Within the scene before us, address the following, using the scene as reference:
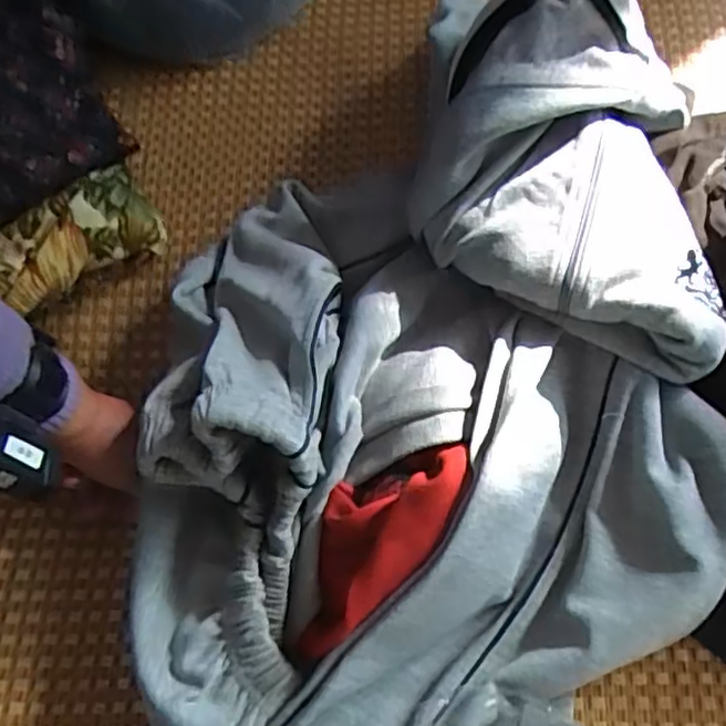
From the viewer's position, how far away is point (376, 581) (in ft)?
1.388

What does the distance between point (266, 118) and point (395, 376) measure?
11.27 inches

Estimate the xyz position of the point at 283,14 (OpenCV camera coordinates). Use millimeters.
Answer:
(-64, -296, 637)

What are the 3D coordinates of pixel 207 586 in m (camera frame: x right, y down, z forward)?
(-0.099, 0.146, 0.479)

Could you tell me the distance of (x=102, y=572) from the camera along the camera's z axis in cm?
53.5

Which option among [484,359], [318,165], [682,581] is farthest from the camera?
[318,165]

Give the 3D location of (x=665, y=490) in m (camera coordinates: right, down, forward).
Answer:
(0.193, 0.081, 0.434)

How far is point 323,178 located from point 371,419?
0.235 metres

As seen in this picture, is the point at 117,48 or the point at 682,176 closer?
the point at 682,176

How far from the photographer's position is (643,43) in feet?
1.561

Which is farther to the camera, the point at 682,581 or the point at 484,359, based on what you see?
the point at 484,359

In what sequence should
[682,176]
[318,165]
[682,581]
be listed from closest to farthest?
[682,581], [682,176], [318,165]

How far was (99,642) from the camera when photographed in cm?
51.3

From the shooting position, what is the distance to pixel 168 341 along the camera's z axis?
0.590 metres

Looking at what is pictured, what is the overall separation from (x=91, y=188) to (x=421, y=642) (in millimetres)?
406

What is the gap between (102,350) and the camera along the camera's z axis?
59.7cm

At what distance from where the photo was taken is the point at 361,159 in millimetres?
603

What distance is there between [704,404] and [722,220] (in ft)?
0.434

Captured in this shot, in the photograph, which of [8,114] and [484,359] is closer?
[484,359]

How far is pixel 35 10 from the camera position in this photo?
1.867ft

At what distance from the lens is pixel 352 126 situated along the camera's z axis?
2.052ft

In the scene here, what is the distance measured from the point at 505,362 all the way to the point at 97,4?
0.449m

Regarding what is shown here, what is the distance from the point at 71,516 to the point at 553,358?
36.5cm
